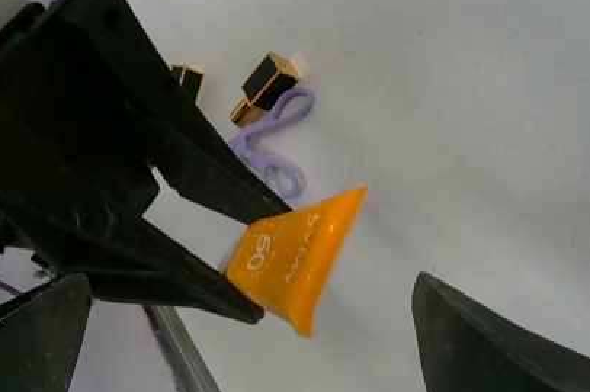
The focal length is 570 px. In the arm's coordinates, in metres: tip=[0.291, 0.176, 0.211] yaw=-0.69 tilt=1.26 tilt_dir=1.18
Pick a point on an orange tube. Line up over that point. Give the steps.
Orange tube: pixel (285, 253)
Spot straight below the gripper: (287, 290)
Offset right in the picture ≈ -0.009 m
Offset up in the picture ≈ 0.013 m
Picture right, in the arm's axes = (cos(yaw), sin(yaw)) = (cos(-0.69), sin(-0.69)) = (0.771, -0.637)
Picture up, in the arm's axes = (-sin(yaw), cos(yaw)) = (0.637, 0.771)
Move = offset right · picture right + offset up · picture up = -0.009 · (0.771, -0.637) + 0.013 · (0.637, 0.771) = (0.001, 0.016) m
New position = tip + move = (0.291, 0.176) + (0.001, 0.016) = (0.292, 0.192) m
Length of the move = √(0.001² + 0.016²) = 0.016 m
Lined up before the move (within 0.02 m)? 0.016 < 0.02, so yes
